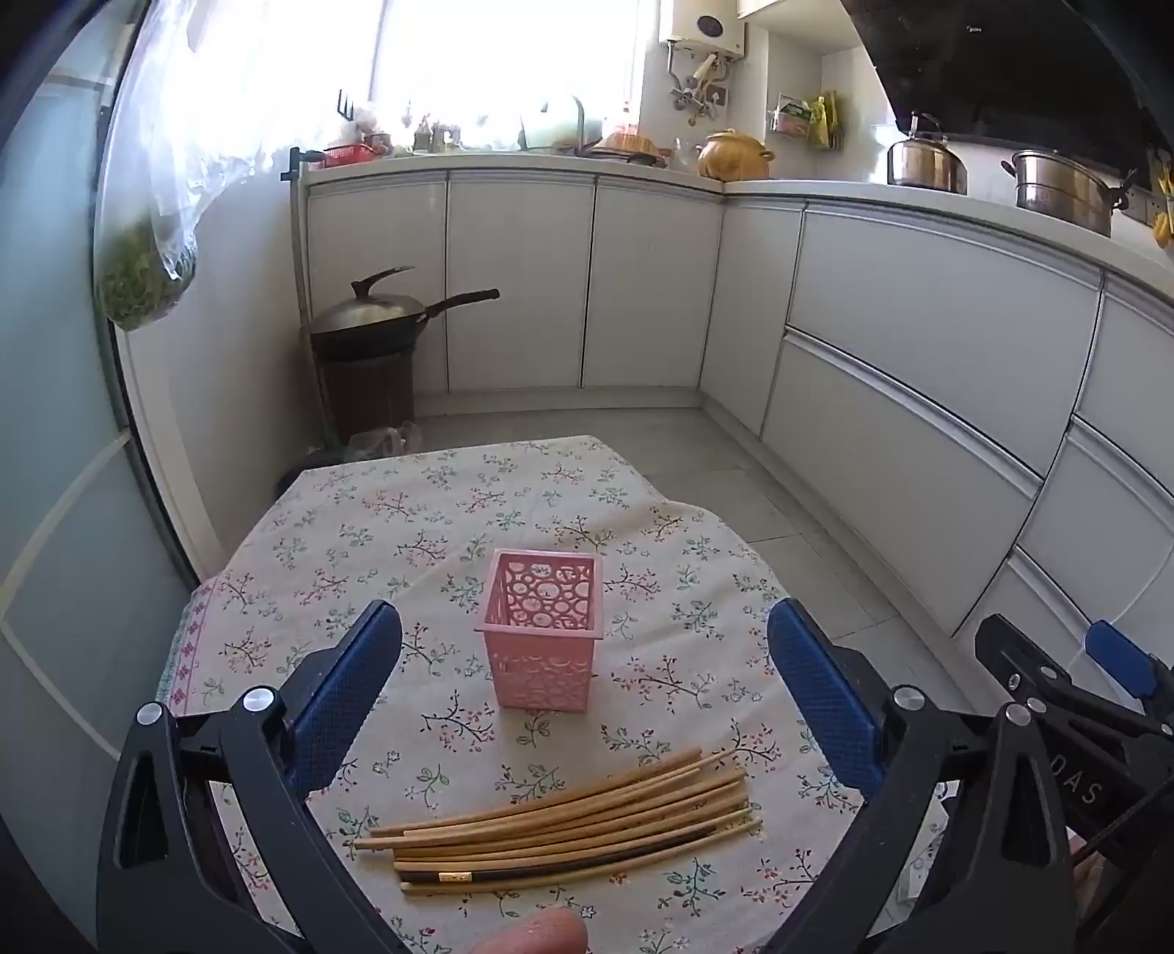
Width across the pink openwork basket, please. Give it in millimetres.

76

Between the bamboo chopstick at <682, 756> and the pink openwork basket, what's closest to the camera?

bamboo chopstick

